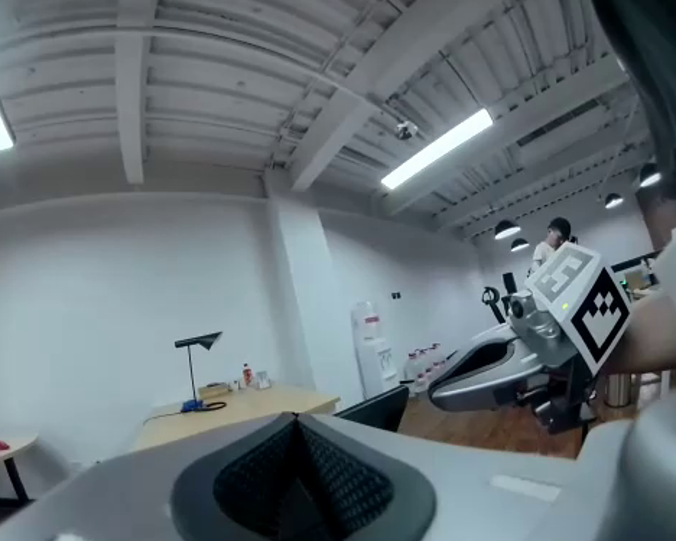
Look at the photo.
Q: how far is pixel (439, 165) from pixel (389, 241) in real life
A: It comes to 1.41 meters.
Q: Pixel (140, 354) and pixel (266, 211): which is further from the camera?
A: It's pixel (266, 211).
Q: Estimate how far from the lens pixel (389, 241) is.
A: I'd estimate 3.70 meters.
Q: Which of these is closer to the viewer: pixel (439, 165) or pixel (260, 231)?
A: Pixel (260, 231) is closer to the camera.
Q: Give me the depth of pixel (214, 162).
A: The camera is 2.05 meters from pixel (214, 162).
